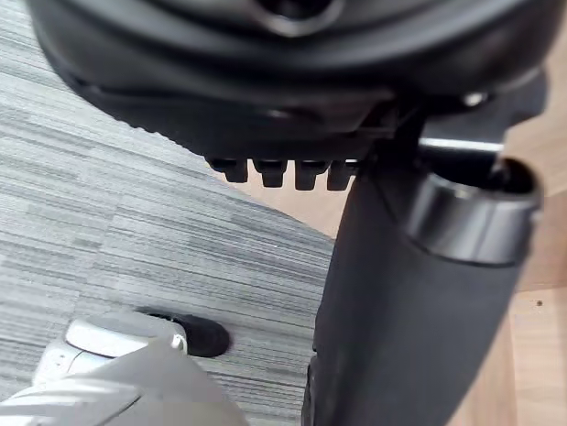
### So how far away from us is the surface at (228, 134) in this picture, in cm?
I'd say 6.3 centimeters.

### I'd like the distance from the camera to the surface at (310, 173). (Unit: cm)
10.1 centimeters from the camera.

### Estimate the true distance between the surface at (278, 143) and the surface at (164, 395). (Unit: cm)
My estimate is 13.9 centimeters.

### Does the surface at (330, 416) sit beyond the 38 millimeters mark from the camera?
yes

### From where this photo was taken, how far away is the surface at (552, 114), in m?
About 0.223 meters.

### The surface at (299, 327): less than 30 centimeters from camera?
no

